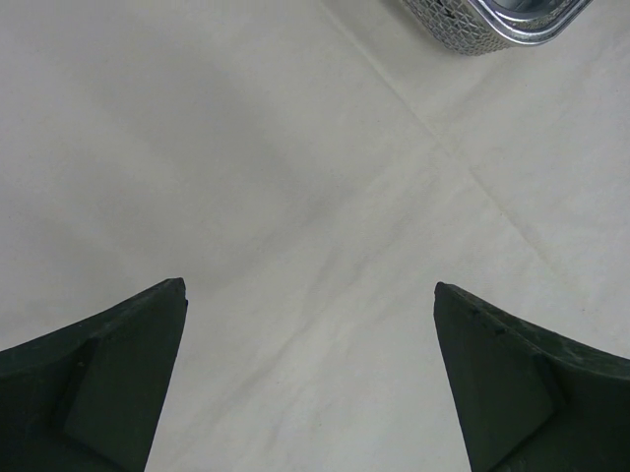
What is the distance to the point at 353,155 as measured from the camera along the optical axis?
268 mm

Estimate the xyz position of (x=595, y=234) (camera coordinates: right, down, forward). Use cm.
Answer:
(19.5, -0.1, 29.4)

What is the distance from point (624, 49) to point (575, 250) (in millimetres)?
134

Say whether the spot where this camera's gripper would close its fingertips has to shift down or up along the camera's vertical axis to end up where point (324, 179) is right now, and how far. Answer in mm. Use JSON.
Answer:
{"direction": "up", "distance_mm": 54}

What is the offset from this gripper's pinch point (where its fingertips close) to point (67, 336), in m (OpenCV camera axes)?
(-0.052, 0.003, -0.057)

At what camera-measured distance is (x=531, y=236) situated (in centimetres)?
28.9

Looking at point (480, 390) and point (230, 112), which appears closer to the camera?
point (480, 390)

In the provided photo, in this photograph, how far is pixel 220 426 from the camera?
0.291m

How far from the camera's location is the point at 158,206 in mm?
262

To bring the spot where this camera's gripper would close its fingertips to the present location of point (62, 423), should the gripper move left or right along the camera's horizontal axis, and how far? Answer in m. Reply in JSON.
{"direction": "left", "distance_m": 0.044}

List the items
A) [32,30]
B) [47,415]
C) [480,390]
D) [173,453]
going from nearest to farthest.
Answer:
[47,415] < [480,390] < [32,30] < [173,453]

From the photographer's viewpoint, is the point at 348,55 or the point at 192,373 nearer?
the point at 348,55

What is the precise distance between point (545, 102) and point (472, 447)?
0.241m

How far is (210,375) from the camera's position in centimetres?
28.4

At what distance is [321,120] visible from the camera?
0.862ft

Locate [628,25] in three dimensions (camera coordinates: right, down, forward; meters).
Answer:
(0.202, -0.136, 0.271)

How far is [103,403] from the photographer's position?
92 millimetres

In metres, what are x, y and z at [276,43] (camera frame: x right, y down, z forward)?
(-0.023, -0.114, 0.253)

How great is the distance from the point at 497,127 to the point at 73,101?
10.27 inches

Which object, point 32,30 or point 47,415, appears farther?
point 32,30

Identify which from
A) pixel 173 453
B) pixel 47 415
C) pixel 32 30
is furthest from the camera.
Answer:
pixel 173 453

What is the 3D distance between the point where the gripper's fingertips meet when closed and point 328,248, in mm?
129

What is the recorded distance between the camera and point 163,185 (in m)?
0.260

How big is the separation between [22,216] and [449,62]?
10.97 inches

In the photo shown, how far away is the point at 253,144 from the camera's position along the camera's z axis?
0.261 meters

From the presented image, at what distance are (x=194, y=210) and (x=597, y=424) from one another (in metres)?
0.237

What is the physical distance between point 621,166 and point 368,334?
20.7cm
